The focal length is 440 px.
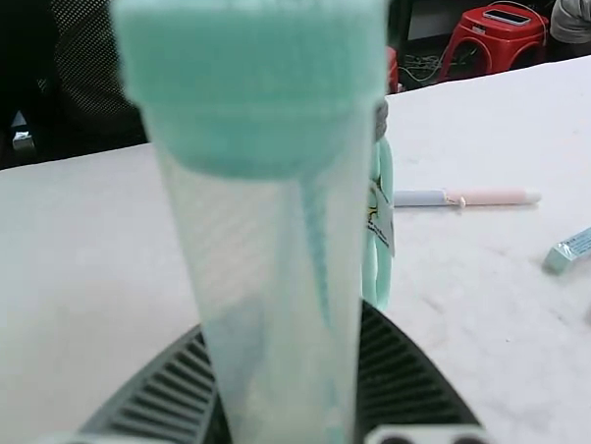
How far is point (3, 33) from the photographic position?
0.581 m

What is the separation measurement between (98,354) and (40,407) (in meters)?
0.039

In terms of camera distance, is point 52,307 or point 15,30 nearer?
point 52,307

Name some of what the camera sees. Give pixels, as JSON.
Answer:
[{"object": "pouch", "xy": [270, 208]}]

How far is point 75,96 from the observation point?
0.692 m

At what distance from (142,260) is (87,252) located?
0.048 m

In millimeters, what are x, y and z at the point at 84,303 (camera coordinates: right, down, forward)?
(-141, 54, 298)

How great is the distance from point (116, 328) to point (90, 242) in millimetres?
91

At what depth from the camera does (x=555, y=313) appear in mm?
250

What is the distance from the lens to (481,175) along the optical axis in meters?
0.335

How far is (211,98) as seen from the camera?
105 mm

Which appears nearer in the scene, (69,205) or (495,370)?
(495,370)

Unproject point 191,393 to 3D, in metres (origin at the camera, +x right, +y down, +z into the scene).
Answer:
(-0.027, 0.045, 0.117)

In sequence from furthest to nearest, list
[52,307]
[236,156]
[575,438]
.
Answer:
[52,307], [575,438], [236,156]

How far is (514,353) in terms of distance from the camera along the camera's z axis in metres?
0.237

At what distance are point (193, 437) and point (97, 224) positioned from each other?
0.288 m

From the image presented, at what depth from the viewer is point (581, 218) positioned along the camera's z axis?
29.6 cm

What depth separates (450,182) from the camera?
13.15 inches
